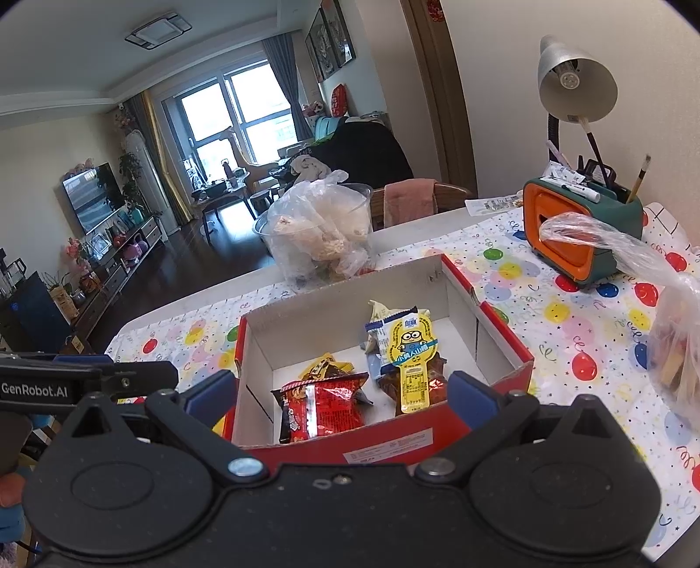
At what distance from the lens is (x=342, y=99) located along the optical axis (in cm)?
274.2

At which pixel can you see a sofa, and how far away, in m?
[350,135], 1.891 m

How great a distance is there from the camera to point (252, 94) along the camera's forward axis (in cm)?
398.8

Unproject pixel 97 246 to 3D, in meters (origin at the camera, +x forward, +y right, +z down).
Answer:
(2.863, -2.757, -0.585)

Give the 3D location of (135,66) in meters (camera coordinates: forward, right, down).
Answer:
(2.730, -2.674, -2.987)

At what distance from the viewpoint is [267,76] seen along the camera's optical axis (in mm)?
3882

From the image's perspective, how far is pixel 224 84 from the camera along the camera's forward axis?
12.362ft

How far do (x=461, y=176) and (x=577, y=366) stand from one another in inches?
87.73

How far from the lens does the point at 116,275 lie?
2.772 meters

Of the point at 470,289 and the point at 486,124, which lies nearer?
the point at 470,289

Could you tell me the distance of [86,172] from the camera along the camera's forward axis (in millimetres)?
2791

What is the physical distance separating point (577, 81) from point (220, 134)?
16.097 ft

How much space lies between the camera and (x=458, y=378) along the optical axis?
0.369 ft

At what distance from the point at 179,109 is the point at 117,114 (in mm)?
979

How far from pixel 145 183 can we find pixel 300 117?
8.007 feet

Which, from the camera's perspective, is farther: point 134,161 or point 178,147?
point 178,147

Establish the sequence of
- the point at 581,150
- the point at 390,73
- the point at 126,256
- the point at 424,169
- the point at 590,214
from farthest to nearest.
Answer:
the point at 126,256 > the point at 424,169 > the point at 390,73 > the point at 581,150 > the point at 590,214

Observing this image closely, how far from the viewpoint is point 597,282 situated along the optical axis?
15.96 inches
